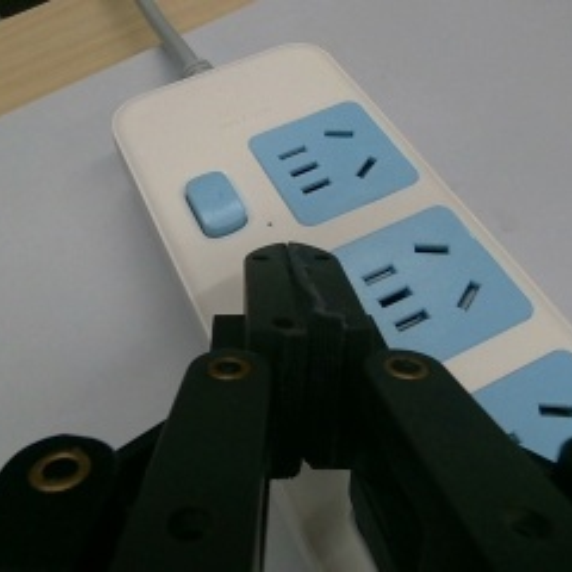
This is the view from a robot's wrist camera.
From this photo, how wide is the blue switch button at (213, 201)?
0.012m

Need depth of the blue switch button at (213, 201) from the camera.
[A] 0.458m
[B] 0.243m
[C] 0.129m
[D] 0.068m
C

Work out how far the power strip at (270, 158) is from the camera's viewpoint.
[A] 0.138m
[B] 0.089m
A

